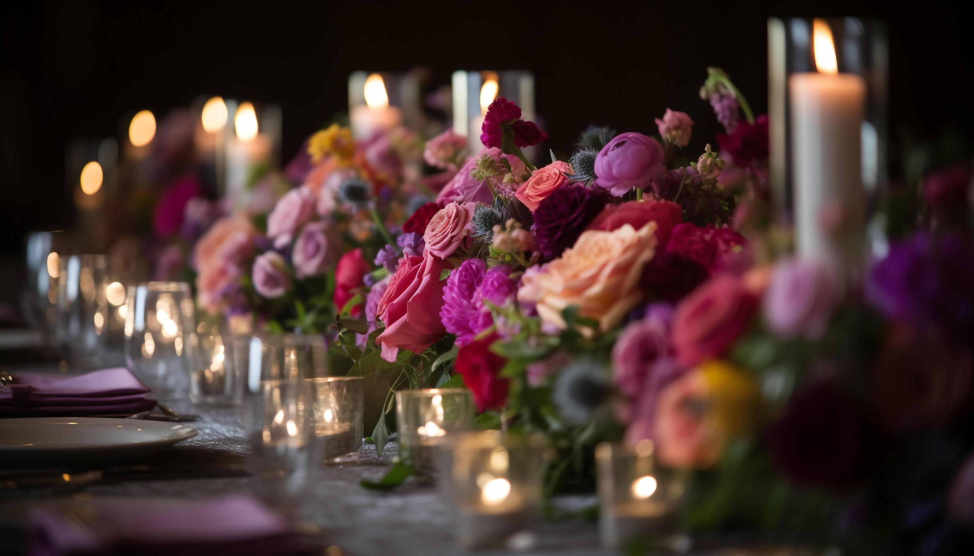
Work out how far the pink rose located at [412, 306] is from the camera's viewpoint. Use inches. That's 46.3 inches.
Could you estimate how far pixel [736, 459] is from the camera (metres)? Maybe 0.824 metres.
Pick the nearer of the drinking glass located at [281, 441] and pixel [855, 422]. The nearer one is pixel [855, 422].
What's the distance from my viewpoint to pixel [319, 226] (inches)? 65.1 inches, roughly.
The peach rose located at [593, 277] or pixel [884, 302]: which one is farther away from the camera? That would be the peach rose located at [593, 277].
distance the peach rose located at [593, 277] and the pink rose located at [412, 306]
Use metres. ~0.243 metres
